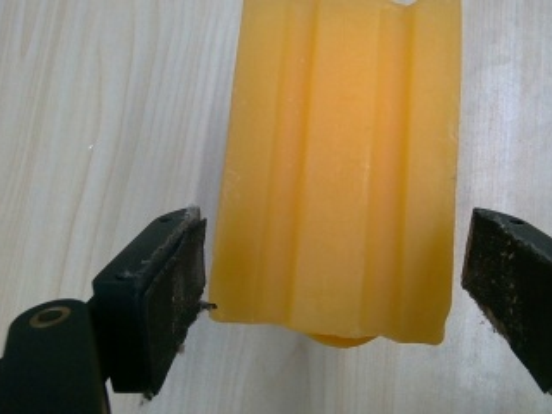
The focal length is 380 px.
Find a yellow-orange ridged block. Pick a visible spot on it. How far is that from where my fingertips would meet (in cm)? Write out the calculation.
Where the fingertips would meet: at (333, 232), depth ≈ 11.4 cm
Yellow-orange ridged block: at (335, 232), depth ≈ 11.0 cm
Forward = object depth - fingertip depth = 11.0 - 11.4 = -0.4 cm
Right of the fingertips ≈ 0.0 cm
Down from the fingertips ≈ 0.0 cm
Distance = √(forward² + right² + down²) = √((-0.4)² + 0.0² + 0.0²) = 0.4 cm
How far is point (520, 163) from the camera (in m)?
0.192
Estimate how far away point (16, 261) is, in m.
0.208
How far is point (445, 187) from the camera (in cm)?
11.0
